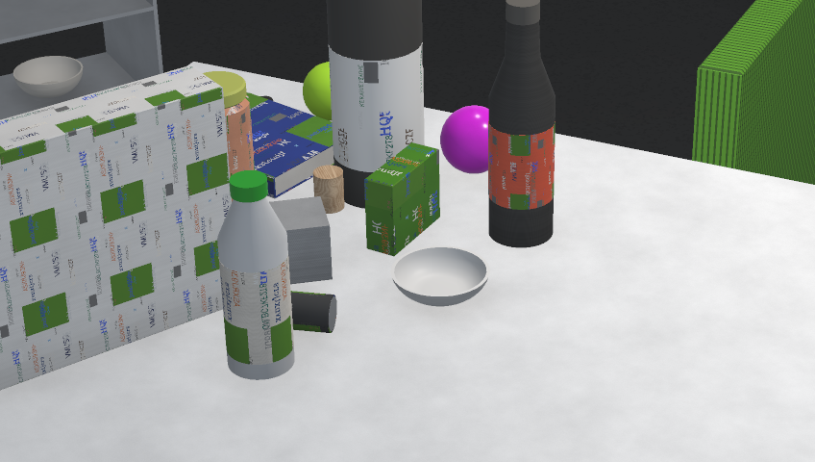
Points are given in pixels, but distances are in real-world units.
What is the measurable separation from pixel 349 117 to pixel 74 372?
1.207ft

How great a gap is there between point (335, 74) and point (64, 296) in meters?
0.36

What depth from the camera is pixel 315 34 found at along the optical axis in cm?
408.3

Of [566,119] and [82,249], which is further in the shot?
[566,119]

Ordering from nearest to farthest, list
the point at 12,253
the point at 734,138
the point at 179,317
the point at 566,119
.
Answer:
1. the point at 12,253
2. the point at 179,317
3. the point at 734,138
4. the point at 566,119

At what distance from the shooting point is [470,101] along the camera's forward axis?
376.9 cm

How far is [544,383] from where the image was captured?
150.7 centimetres

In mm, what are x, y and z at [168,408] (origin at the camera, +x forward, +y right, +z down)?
(1488, -192, 142)

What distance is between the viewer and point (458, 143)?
70.39 inches

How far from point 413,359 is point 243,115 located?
12.31 inches

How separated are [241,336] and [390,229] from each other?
8.98 inches

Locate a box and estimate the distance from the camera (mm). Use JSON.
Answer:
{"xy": [402, 198], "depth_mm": 1675}

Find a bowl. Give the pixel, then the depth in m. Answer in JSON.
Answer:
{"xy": [440, 274], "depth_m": 1.651}

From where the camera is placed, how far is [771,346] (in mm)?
1548

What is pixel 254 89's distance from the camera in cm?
200.8

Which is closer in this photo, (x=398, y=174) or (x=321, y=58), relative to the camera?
(x=398, y=174)

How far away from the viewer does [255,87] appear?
2.01 metres

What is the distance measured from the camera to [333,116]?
1.75 meters

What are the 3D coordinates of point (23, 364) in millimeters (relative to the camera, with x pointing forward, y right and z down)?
(1518, -315, 109)
